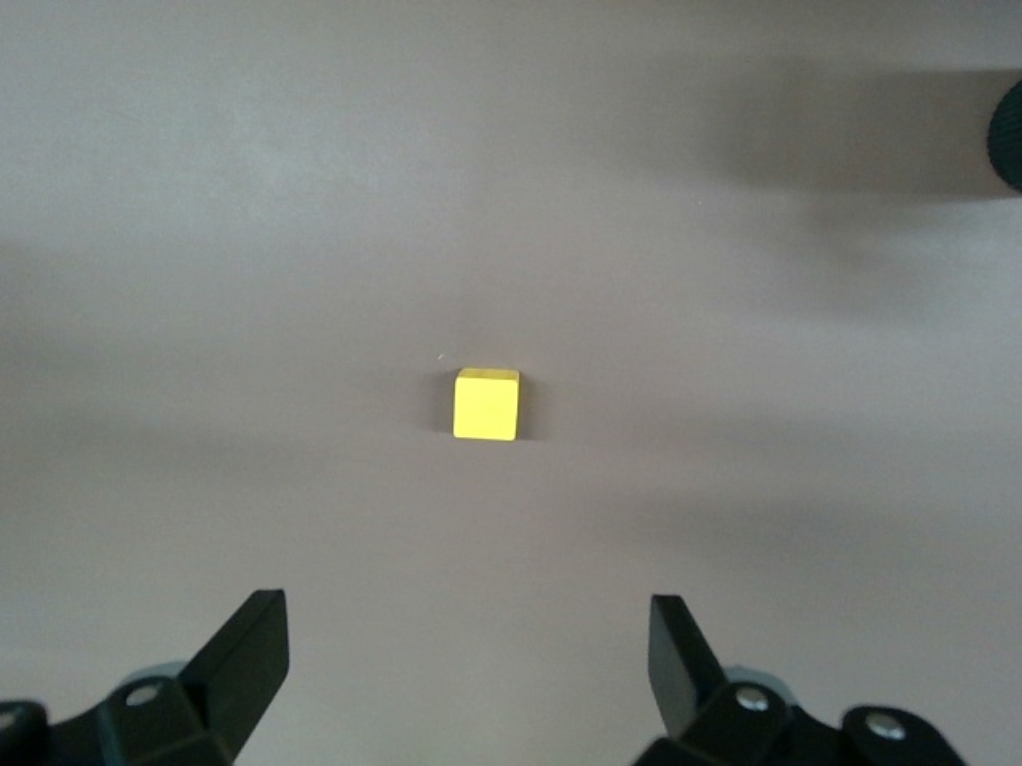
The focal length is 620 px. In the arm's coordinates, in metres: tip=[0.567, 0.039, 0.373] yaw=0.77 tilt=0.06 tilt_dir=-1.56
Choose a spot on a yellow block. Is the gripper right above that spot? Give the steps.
Yellow block: pixel (484, 391)
Going straight down, the gripper lands at: (515, 395)
Gap right in the image: about -0.024 m
Gap up in the image: about 0.002 m
Image right, in the arm's axes = (cos(yaw), sin(yaw)) = (cos(0.77), sin(0.77)) = (0.718, 0.696)
Image up, in the arm's axes = (-sin(yaw), cos(yaw)) = (-0.696, 0.718)
Move = gap right * image right + gap up * image up = -0.024 * (0.718, 0.696) + 0.002 * (-0.696, 0.718) = (-0.019, -0.015) m
Goal = tip + move = (0.567, 0.039) + (-0.019, -0.015) = (0.548, 0.024) m
Length of the move = sqrt((-0.019)^2 + (-0.015)^2) = 0.024 m
Lined up (within 0.02 m)? 0.024 >= 0.02, so no
